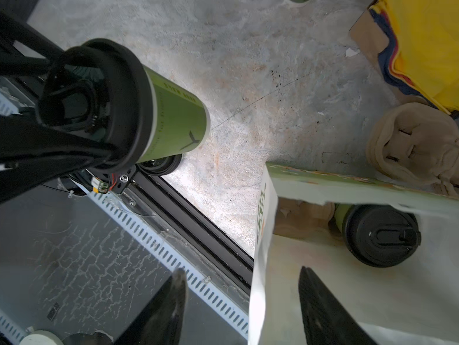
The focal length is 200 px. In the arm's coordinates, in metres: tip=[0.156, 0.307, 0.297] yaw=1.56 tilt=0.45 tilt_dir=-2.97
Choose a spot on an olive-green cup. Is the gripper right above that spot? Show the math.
Olive-green cup: at (172, 115)
Spot straight below the gripper: (253, 191)
Error right in the picture ~ -0.063 m
Error up in the picture ~ 0.089 m
Picture right, in the arm's axes = (cos(yaw), sin(yaw)) = (cos(1.56), sin(1.56)) = (0.011, 1.000)
Picture up, in the arm's axes = (-sin(yaw), cos(yaw)) = (-1.000, 0.011)
Move = error right * picture right + error up * picture up = -0.063 * (0.011, 1.000) + 0.089 * (-1.000, 0.011) = (-0.090, -0.062) m
New position = tip + move = (0.156, 0.307) + (-0.090, -0.062) = (0.066, 0.245) m
Length of the move = sqrt((-0.090)**2 + (-0.062)**2) = 0.109 m
Lined up (within 0.02 m)? 0.109 >= 0.02, so no
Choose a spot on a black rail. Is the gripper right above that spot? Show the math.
Black rail: at (196, 219)
Spot straight below the gripper: (253, 191)
Error right in the picture ~ -0.116 m
Error up in the picture ~ -0.056 m
Picture right, in the arm's axes = (cos(yaw), sin(yaw)) = (cos(1.56), sin(1.56)) = (0.011, 1.000)
Picture up, in the arm's axes = (-sin(yaw), cos(yaw)) = (-1.000, 0.011)
Move = error right * picture right + error up * picture up = -0.116 * (0.011, 1.000) + (-0.056) * (-1.000, 0.011) = (0.055, -0.117) m
New position = tip + move = (0.156, 0.307) + (0.055, -0.117) = (0.211, 0.190) m
Length of the move = sqrt(0.055**2 + (-0.117)**2) = 0.129 m
Lined up (within 0.02 m)? 0.129 >= 0.02, so no
